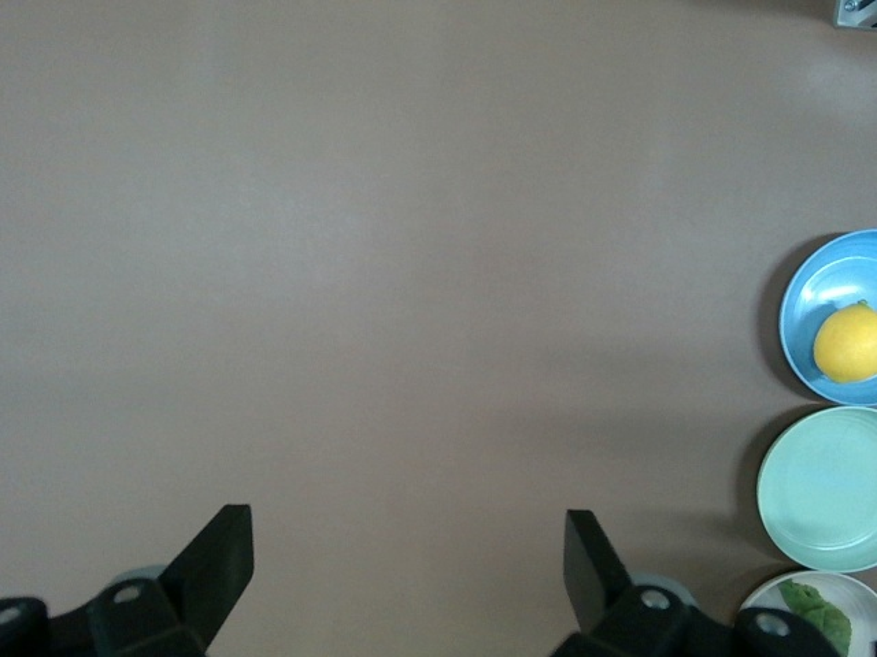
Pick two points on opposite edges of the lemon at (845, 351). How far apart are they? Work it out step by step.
Real size ≈ 7.9 cm
Edge pixels: (845, 308), (845, 382)
Size in the image = 382 - 308 = 74 px
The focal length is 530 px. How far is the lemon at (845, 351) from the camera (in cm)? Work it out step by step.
Depth = focal length × real size / size in the image = 530 × 7.9 / 74 = 56.6 cm
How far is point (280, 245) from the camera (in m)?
0.60
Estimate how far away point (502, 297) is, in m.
0.61
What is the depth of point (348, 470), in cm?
62.7
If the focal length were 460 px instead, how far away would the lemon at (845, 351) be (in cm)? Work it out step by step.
Depth = focal length × real size / size in the image = 460 × 7.9 / 74 = 49.1 cm
